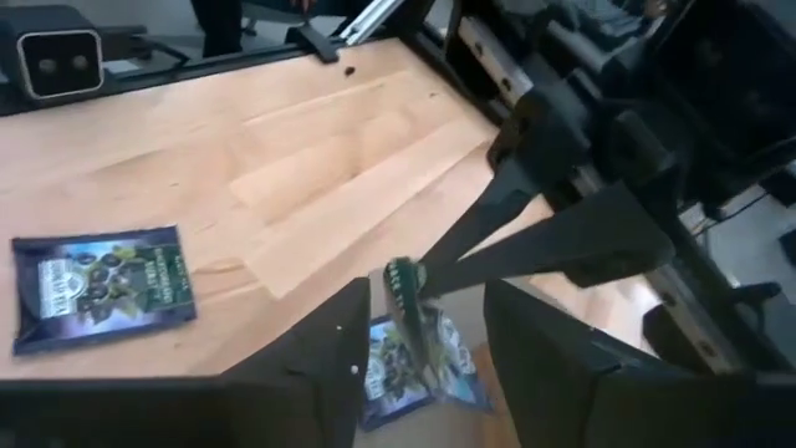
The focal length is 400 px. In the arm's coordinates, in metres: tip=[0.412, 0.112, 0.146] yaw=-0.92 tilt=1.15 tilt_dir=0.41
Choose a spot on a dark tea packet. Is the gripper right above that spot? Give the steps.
Dark tea packet: pixel (103, 285)
Spot straight below the gripper: (275, 435)
Error right in the image ≈ -0.106 m
Error up in the image ≈ 0.058 m
Image right, in the arm's axes = (cos(yaw), sin(yaw)) = (cos(-0.92), sin(-0.92)) = (0.606, -0.796)
Image up, in the arm's axes = (-sin(yaw), cos(yaw)) = (0.796, 0.606)
Move = error right * image right + error up * image up = -0.106 * (0.606, -0.796) + 0.058 * (0.796, 0.606) = (-0.018, 0.120) m
Target = tip + move = (0.412, 0.112) + (-0.018, 0.120) = (0.394, 0.232) m
Length of the move = sqrt((-0.018)^2 + 0.120^2) = 0.121 m
Lined up (within 0.02 m)? 0.121 >= 0.02, so no
